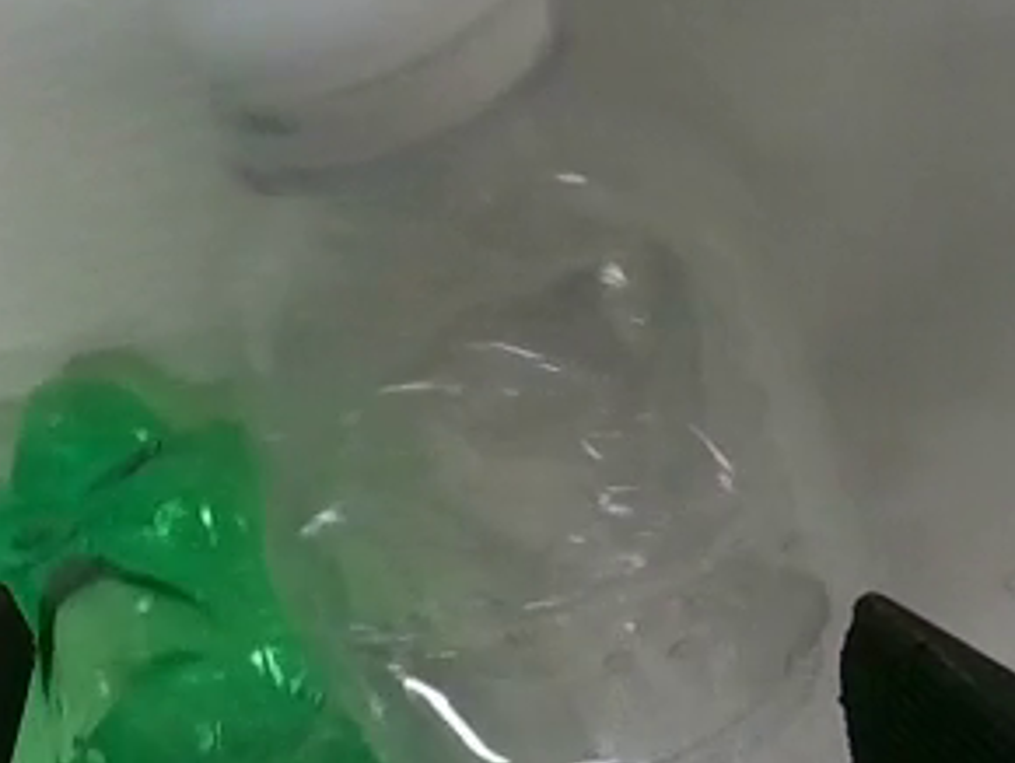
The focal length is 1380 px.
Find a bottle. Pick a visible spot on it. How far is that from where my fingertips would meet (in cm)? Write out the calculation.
Where the fingertips would meet: pixel (432, 615), depth ≈ 14.9 cm
Bottle: pixel (554, 495), depth ≈ 16.9 cm
Forward = object depth − fingertip depth = 16.9 − 14.9 = 2.0 cm
Right of the fingertips ≈ 1.4 cm
Down from the fingertips ≈ -1.2 cm
Total distance = √(forward² + right² + down²) = √(2.0² + 1.4² + (-1.2)²) = 2.7 cm
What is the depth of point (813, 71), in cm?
15.0
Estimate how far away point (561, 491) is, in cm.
16.9
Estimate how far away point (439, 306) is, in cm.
16.7
